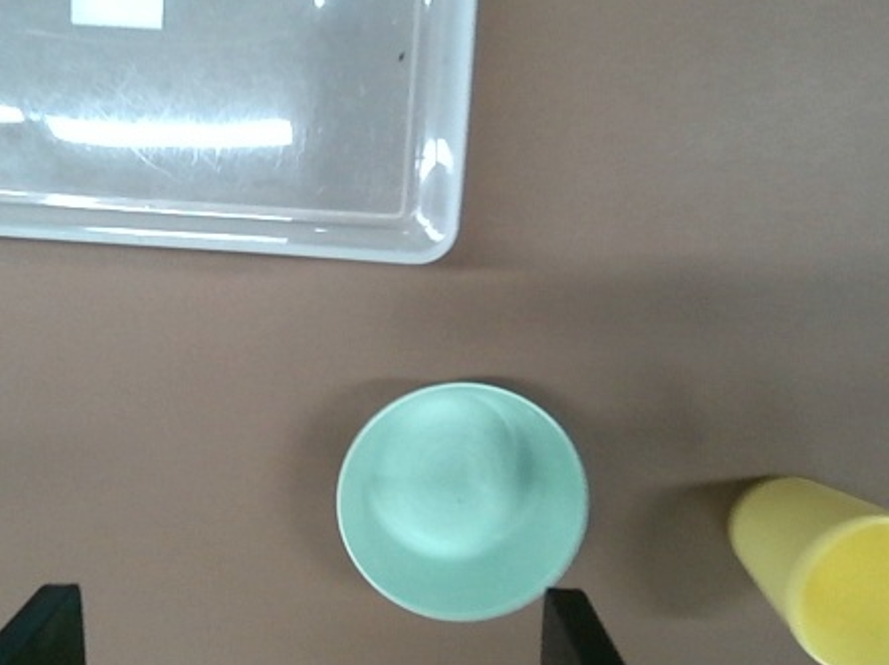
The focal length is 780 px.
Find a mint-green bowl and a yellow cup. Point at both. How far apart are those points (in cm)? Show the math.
Mint-green bowl: at (460, 486), depth: about 42.0 cm
Yellow cup: at (871, 591), depth: about 38.1 cm
Offset in the image plane: about 20.3 cm
Depth offset = 42.0 - 38.1 = 3.9 cm
Straight-line distance = sqrt(offset in the image plane^2 + depth offset^2) = sqrt(20.3^2 + 3.9^2) = 20.7 cm
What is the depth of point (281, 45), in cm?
38.3
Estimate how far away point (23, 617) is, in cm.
13.4
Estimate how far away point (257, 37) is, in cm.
38.3
